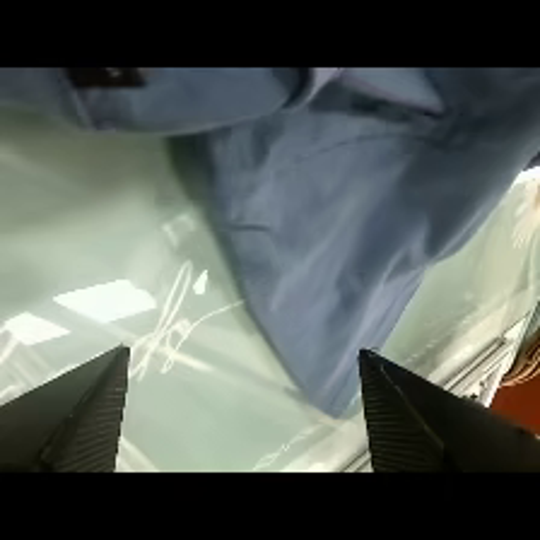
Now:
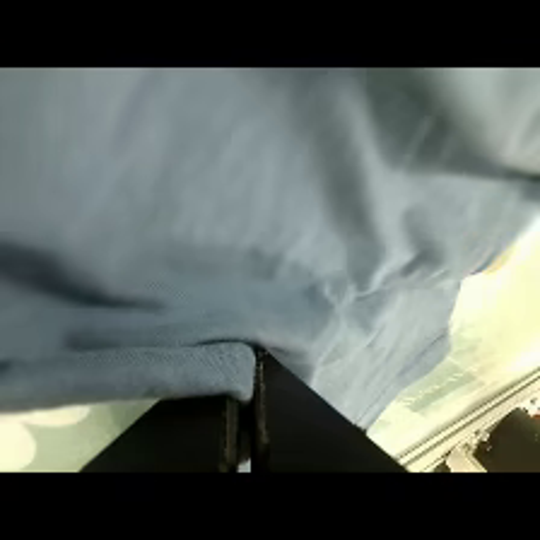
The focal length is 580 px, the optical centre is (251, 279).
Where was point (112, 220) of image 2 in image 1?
out of view
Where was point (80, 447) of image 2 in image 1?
out of view
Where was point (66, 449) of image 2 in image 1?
out of view
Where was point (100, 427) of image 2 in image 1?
out of view
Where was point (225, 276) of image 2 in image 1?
out of view
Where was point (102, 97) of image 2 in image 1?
out of view
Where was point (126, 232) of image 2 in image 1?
out of view
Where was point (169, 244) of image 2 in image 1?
out of view
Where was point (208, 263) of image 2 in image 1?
out of view
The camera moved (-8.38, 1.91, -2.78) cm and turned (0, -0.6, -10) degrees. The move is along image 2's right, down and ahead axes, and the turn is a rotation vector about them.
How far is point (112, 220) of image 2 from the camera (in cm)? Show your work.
In image 1: out of view, so can't triangulate
Depth by eye ≈ 14.3 cm
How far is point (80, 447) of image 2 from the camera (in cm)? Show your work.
In image 1: out of view, so can't triangulate
Depth by eye ≈ 18.1 cm
